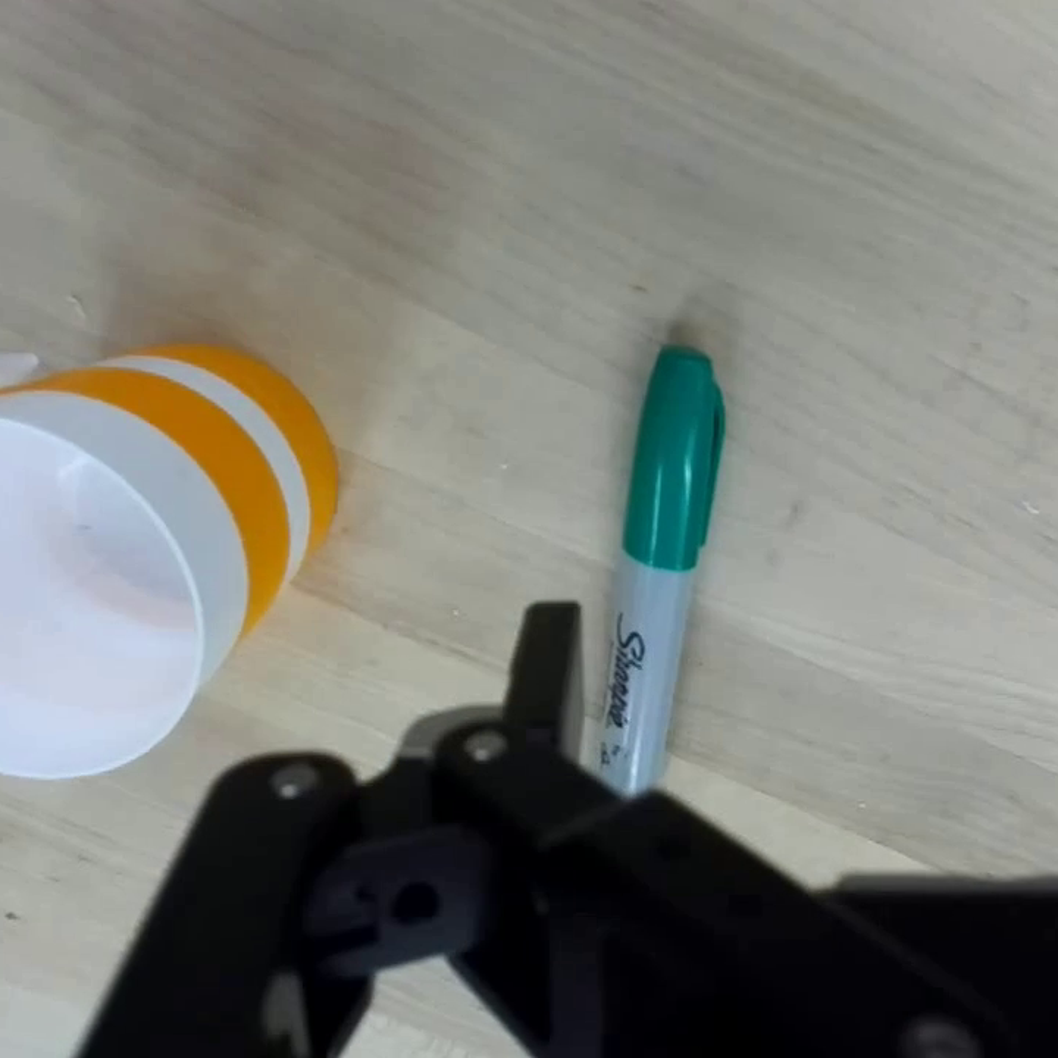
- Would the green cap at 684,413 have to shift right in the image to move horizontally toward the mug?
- no
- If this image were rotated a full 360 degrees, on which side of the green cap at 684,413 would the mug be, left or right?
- left
